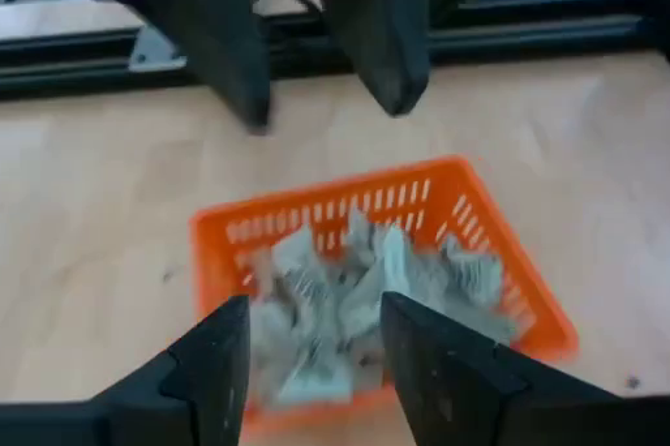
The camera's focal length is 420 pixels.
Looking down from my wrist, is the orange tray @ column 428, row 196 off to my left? No.
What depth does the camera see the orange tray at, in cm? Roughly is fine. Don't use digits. Twenty-four centimetres.
